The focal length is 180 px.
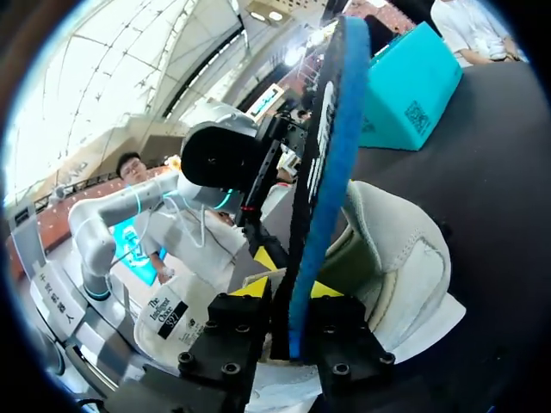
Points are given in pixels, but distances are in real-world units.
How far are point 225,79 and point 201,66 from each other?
1.25 meters

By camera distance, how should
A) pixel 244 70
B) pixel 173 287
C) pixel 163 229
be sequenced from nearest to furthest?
1. pixel 173 287
2. pixel 163 229
3. pixel 244 70

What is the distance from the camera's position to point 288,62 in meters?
4.91

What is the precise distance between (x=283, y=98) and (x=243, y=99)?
4.986 feet

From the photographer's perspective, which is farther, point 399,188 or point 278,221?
point 278,221

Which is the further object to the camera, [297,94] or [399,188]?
[297,94]

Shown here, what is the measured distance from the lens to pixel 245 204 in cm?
20.1

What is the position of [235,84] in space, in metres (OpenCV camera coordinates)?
(-1.881, -4.589, 5.187)

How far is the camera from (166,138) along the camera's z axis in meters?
4.73

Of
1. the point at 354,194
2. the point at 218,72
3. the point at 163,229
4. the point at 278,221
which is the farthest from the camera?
the point at 218,72

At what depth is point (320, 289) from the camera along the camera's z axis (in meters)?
0.10

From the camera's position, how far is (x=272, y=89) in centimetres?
562.7

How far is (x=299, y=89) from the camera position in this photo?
5447 mm

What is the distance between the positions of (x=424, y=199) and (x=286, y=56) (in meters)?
7.23

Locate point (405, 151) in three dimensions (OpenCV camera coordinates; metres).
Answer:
(0.201, -0.103, 0.248)

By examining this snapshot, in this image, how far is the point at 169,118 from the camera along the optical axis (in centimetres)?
434.3

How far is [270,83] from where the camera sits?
548.3 centimetres

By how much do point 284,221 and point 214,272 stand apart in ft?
1.88

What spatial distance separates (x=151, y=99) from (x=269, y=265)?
18.784 feet

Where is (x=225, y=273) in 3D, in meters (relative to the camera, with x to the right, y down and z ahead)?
(-0.336, 0.331, 0.897)

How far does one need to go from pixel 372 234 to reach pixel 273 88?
7183 millimetres

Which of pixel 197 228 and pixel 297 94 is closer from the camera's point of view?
pixel 197 228

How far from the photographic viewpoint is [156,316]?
9.7cm
